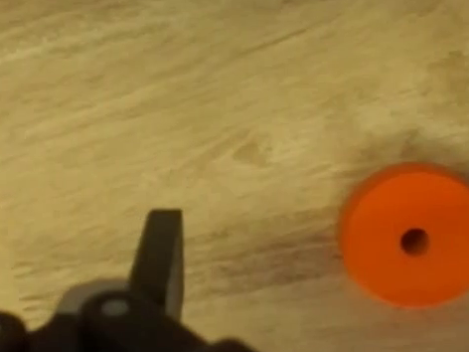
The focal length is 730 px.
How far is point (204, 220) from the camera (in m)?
0.20
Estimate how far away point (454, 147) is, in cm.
18.6
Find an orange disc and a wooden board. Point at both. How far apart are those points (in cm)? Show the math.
Orange disc: pixel (415, 229), depth ≈ 18.4 cm
Wooden board: pixel (0, 17), depth ≈ 18.9 cm
Difference across the image ≈ 11.9 cm
Depth difference = 18.9 − 18.4 = 0.5 cm
Distance = √(difference across the image² + depth difference²) = √(11.9² + 0.5²) = 11.9 cm
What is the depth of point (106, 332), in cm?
10.9
